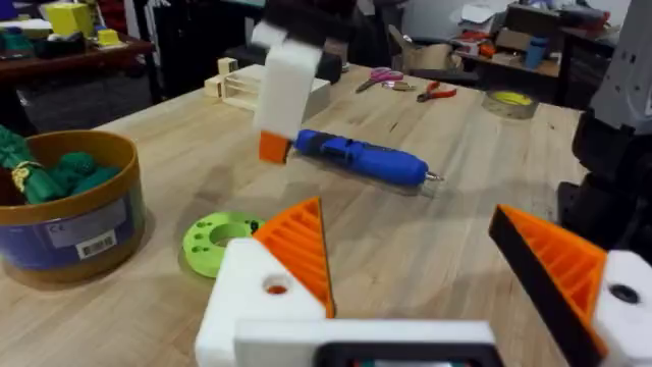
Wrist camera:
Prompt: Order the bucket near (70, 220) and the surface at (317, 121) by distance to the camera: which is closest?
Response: The bucket near (70, 220)

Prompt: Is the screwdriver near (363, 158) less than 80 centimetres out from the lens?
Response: Yes

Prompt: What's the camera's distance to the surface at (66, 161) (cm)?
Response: 37.4 centimetres

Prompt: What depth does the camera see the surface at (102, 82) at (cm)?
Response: 319.3 centimetres

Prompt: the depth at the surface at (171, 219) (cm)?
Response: 43.3 centimetres

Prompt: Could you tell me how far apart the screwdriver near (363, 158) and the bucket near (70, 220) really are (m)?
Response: 0.347 metres

